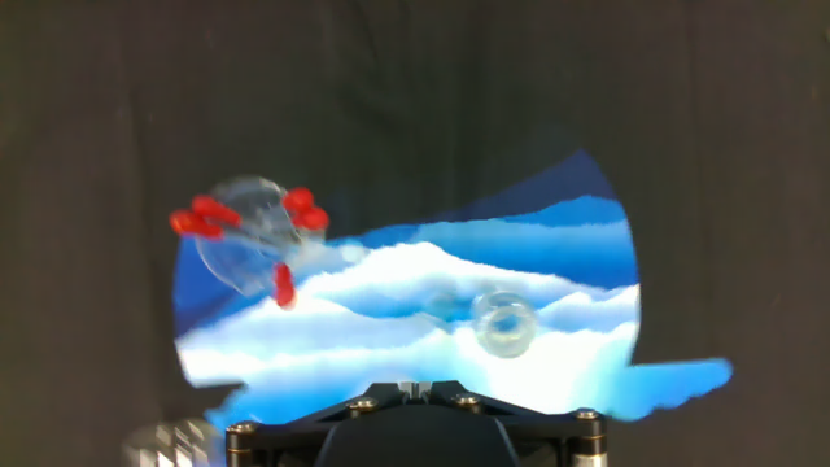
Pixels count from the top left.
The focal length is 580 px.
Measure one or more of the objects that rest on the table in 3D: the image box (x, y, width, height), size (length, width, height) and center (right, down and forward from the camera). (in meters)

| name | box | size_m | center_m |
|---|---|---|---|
| clear plastic cup | [472, 291, 66, 67] | [0.047, 0.042, 0.044] | [0.066, 0.067, 0.437] |

